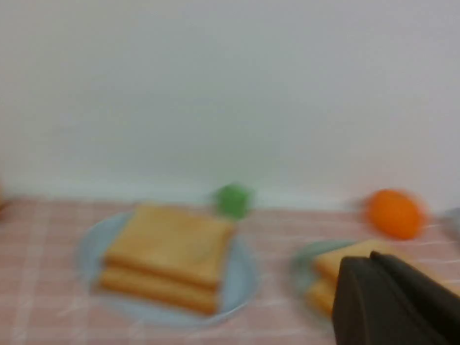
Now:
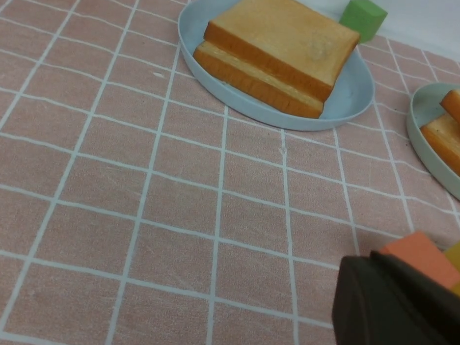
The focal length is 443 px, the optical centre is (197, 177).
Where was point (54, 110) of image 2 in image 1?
out of view
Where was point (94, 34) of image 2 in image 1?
[5, 286]
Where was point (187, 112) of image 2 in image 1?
[101, 341]
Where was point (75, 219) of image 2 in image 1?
out of view
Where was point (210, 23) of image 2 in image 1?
[107, 252]
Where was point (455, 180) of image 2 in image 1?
hidden
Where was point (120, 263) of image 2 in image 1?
out of view
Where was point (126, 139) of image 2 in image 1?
out of view
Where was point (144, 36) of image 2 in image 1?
[52, 272]
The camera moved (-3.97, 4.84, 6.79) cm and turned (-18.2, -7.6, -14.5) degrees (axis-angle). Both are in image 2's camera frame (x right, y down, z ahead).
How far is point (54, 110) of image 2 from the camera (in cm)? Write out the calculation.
In image 1: out of view, so can't triangulate
Depth ~ 31.7 cm
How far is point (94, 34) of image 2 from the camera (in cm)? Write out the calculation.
In image 1: (5, 286)
Lens distortion: small
Corrected for the turn = (5, 286) rotated by (18.2, 7.6, 14.5) degrees = (70, 101)
Disparity in y = 101 - 34 = 67 px
Pixels from centre = 101 - 177 = -76 px
Depth = (focal length * move down - pixels from centre * move ahead) / disparity = (443 * 4.84 - (-76) * 6.79) / 67 = (2144.12 - (-516.04)) / 67 = 2660.16 / 67 = 39.7 cm
